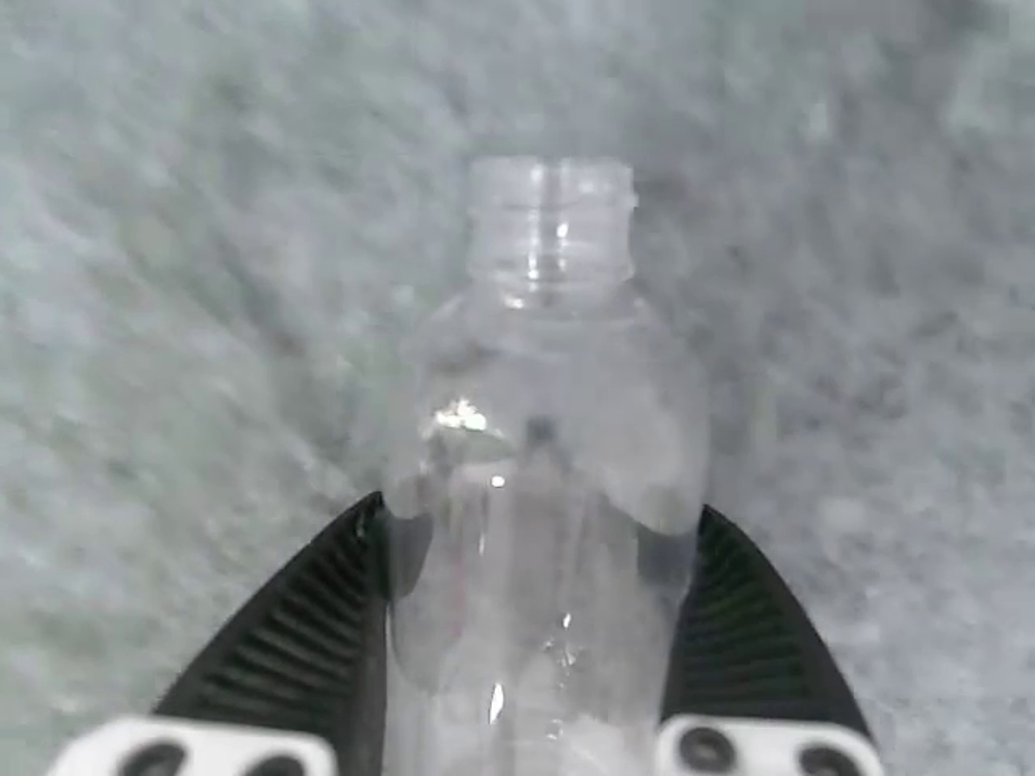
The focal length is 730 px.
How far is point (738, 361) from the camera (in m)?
0.126
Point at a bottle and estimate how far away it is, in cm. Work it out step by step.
Pixel: (544, 489)
Endpoints: (388, 466), (705, 466)
Span in pixels = 705 - 388 = 317 px
Physical span ~ 5.4 cm
Distance = focal length * physical span / span in pixels = 730 * 5.4 / 317 = 12.4 cm
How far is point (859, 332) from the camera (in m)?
0.126
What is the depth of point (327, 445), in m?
0.126
